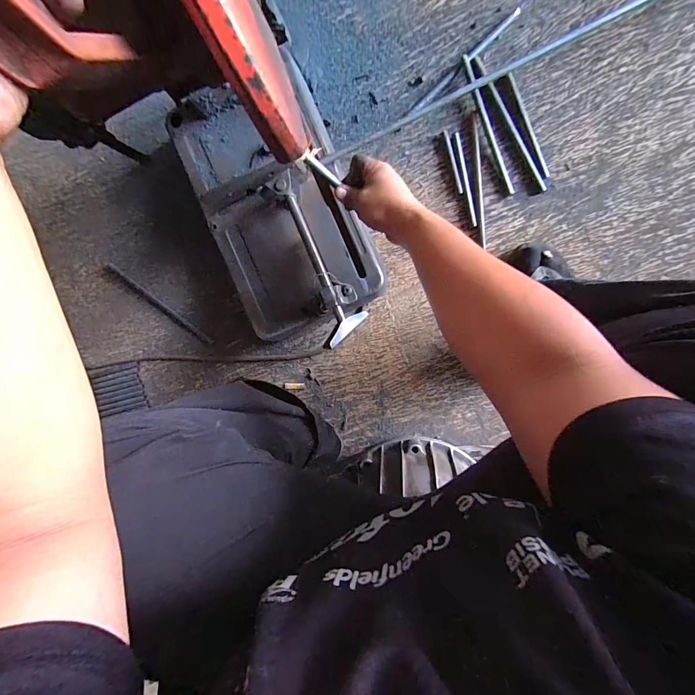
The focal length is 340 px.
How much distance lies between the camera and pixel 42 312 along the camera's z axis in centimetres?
19.0

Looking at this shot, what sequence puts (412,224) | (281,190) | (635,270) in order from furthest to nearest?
(635,270) → (281,190) → (412,224)

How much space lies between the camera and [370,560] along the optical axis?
0.735 ft

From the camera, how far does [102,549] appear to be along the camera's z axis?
209mm

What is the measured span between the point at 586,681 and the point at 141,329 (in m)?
0.805

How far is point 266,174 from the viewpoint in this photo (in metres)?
0.552

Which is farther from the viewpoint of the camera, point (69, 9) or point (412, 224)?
point (412, 224)

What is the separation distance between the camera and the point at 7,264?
17.4 centimetres

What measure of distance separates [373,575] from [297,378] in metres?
0.496

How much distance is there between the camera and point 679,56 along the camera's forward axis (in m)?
0.548

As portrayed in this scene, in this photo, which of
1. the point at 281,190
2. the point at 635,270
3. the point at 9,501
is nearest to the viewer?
the point at 9,501

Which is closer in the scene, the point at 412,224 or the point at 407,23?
the point at 412,224

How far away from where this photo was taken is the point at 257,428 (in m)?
0.447

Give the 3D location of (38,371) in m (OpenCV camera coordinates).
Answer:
(-0.173, 0.013, 0.188)

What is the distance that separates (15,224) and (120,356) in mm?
636

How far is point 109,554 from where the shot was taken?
0.700ft

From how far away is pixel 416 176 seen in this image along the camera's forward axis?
622 mm

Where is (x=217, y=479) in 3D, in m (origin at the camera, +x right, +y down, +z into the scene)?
(-0.124, 0.127, 0.322)

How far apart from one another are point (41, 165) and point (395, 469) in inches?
37.41

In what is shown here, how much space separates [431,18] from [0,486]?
2.750 feet

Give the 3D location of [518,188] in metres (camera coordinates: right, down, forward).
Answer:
(0.303, -0.281, 0.598)

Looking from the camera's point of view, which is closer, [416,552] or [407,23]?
[416,552]

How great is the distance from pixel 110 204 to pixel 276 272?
1.345 ft
